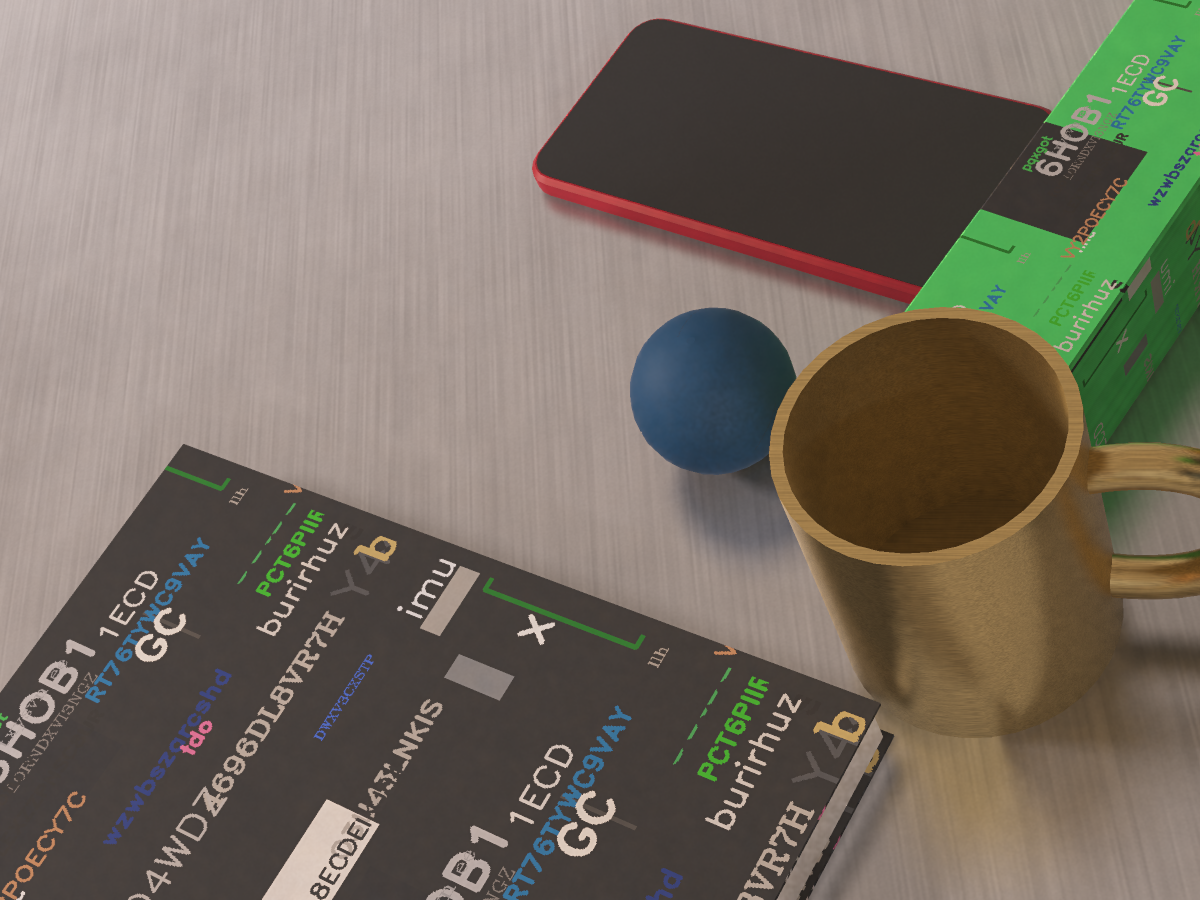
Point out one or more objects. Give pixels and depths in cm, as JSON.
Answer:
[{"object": "phone", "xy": [785, 154], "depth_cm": 58.5}]

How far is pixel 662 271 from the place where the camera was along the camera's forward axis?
0.58m

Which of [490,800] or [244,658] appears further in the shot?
[244,658]

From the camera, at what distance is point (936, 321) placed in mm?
449

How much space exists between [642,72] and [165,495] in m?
0.19

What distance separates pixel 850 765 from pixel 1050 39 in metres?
0.24

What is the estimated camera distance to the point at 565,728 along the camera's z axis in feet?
1.60

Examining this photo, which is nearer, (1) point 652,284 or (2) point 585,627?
(2) point 585,627

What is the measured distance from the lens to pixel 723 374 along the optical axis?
1.656 feet

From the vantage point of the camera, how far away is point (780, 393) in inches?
20.15

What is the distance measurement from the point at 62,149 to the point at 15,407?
113mm

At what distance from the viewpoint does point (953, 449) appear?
487 millimetres

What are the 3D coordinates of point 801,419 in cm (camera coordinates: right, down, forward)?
(4.4, -0.7, 45.1)

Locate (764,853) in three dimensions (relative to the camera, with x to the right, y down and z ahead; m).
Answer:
(0.036, 0.089, 0.453)

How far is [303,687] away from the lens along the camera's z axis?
51.8cm

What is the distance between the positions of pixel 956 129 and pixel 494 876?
0.24 meters

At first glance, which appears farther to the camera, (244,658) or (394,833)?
(244,658)

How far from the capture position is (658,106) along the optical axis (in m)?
0.61
